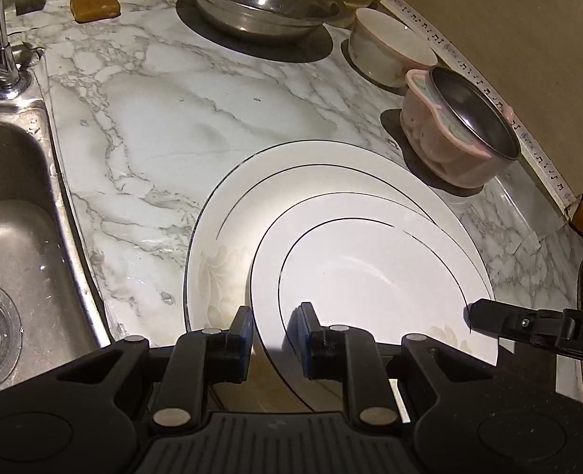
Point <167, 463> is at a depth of 4.7 cm.
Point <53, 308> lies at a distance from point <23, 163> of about 13.7 cm.
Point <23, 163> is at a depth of 24.1 cm.
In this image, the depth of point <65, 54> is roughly 23.2 cm.
